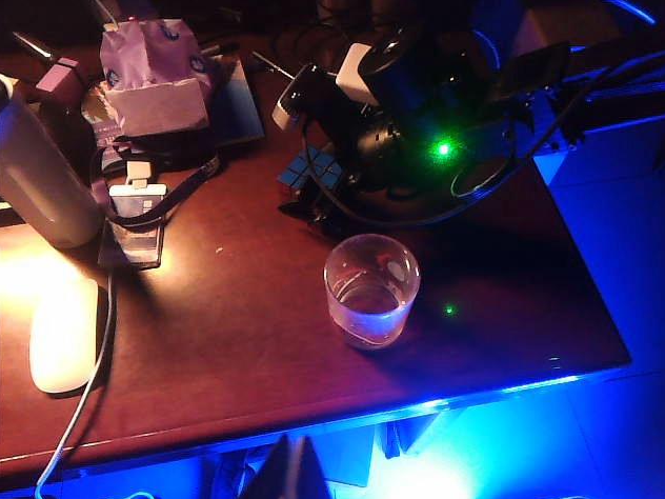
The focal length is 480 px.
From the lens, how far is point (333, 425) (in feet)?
1.447

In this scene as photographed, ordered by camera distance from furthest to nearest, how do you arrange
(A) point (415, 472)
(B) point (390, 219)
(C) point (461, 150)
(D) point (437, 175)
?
(A) point (415, 472) → (B) point (390, 219) → (D) point (437, 175) → (C) point (461, 150)

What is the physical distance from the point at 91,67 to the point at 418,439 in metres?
0.866

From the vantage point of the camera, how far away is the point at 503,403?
47.29 inches

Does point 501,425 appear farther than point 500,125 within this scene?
Yes

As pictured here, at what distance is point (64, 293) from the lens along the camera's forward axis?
0.476 metres

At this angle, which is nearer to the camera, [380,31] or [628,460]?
[380,31]

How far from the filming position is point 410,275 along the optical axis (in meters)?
0.408

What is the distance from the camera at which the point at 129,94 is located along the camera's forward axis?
20.36 inches

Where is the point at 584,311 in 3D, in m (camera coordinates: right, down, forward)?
(0.251, 0.061, 0.474)

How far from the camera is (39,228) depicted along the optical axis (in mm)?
488

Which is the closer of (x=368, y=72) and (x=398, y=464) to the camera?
(x=368, y=72)

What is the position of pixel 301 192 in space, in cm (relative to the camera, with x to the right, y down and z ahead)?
(-2.9, -5.4, 44.9)

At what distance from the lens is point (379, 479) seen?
111.7 centimetres

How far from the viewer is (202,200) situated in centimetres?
54.9

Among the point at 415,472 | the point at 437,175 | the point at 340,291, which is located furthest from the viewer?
the point at 415,472

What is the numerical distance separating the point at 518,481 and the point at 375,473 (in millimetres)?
336

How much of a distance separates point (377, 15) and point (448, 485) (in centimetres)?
100.3

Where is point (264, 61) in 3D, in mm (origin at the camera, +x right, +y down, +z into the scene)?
(-93, -258, 660)

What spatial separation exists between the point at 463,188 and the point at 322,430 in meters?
0.253

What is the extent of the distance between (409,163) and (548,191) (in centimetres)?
22.4

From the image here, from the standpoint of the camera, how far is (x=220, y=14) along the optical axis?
2.248 ft

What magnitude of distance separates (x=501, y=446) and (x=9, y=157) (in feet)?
3.780
